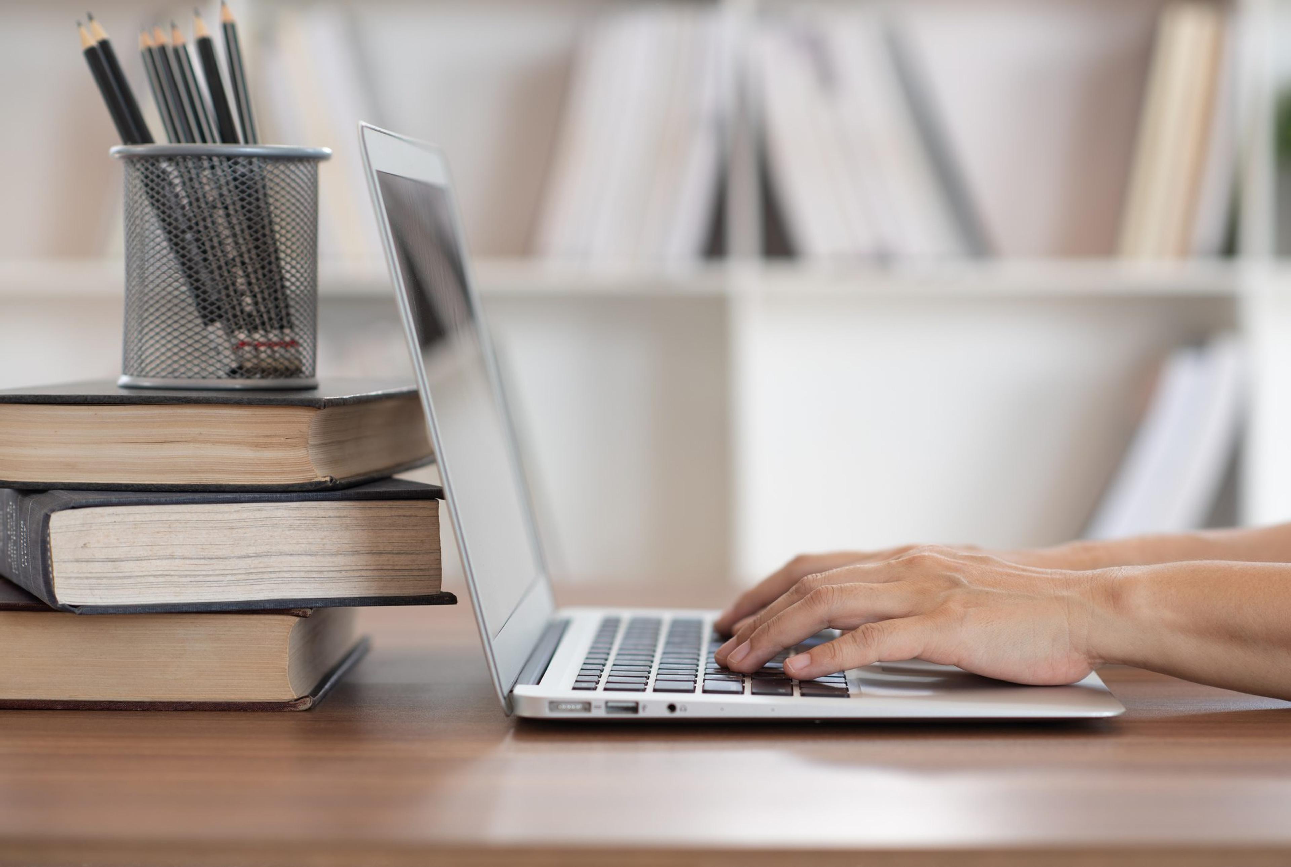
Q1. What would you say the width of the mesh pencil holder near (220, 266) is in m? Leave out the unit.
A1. 0.09

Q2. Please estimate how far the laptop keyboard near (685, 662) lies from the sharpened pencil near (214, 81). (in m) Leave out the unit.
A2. 0.29

